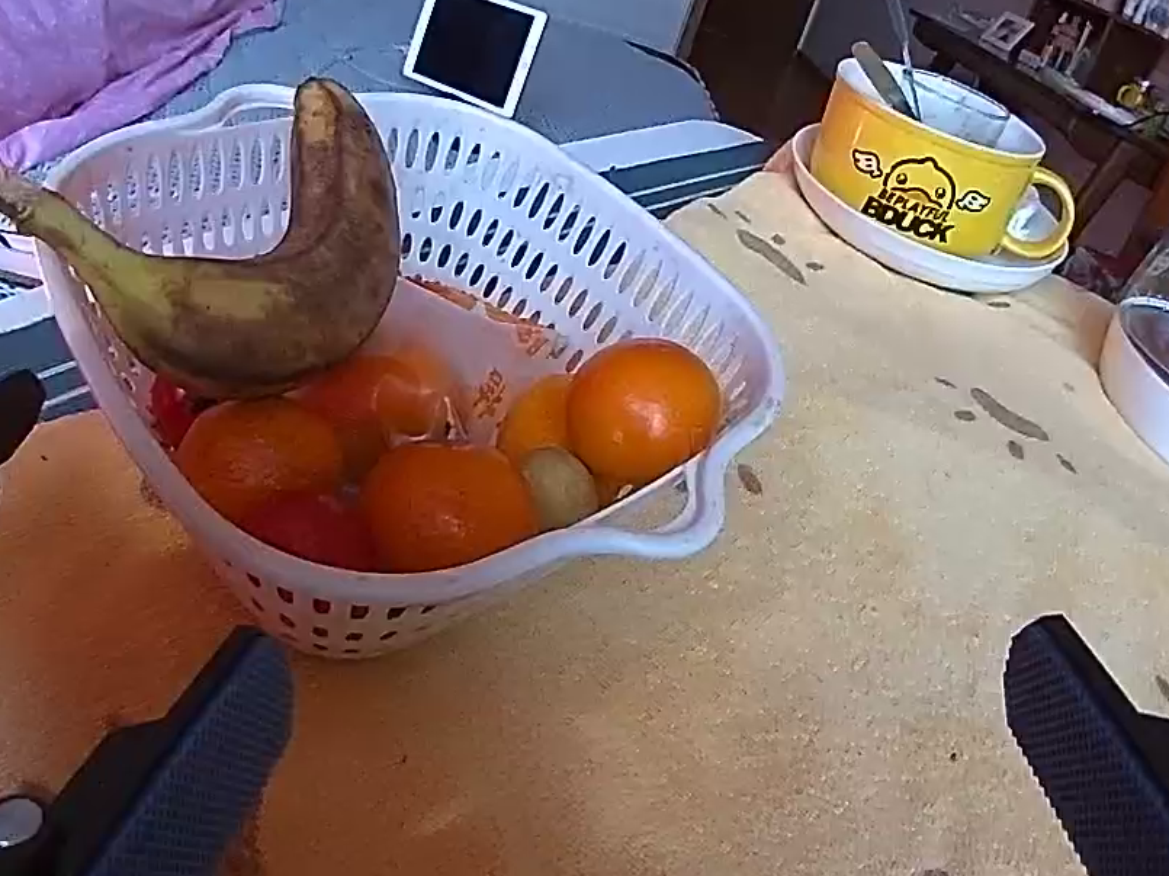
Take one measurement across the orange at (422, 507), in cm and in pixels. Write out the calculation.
Actual span ≈ 3.4 cm
Opposite edges: (368, 526), (520, 475)
Span in pixels = sqrt((520 - 368)^2 + (526 - 475)^2) = 160 px
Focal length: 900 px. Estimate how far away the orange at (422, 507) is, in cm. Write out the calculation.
Distance from the camera = focal length * actual span / span in pixels = 900 * 3.4 / 160 = 19.1 cm
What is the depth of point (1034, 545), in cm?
30.9
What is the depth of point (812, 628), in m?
0.253
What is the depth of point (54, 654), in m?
0.162
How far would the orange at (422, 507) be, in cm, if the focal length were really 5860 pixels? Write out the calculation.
Distance from the camera = focal length * actual span / span in pixels = 5860 * 3.4 / 160 = 124.5 cm
